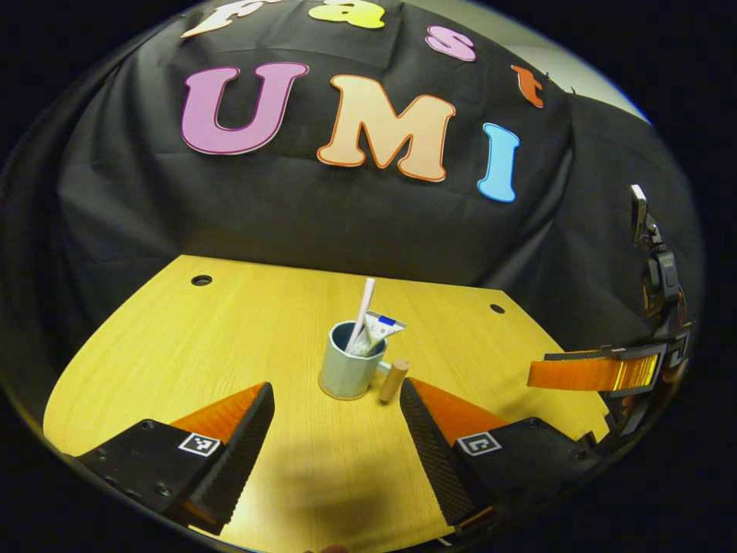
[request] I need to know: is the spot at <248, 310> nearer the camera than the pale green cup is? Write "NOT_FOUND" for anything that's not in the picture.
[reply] no
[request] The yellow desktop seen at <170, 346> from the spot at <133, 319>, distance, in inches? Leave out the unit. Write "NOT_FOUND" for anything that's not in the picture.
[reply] 5.1
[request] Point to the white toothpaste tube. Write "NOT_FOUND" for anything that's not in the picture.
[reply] <381, 327>
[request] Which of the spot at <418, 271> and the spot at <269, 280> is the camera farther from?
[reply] spot at <418, 271>
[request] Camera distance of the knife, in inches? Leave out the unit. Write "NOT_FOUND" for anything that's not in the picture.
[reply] NOT_FOUND
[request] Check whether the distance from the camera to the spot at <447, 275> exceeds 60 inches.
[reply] no
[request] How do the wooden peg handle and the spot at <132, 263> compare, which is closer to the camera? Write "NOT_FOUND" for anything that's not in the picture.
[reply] wooden peg handle
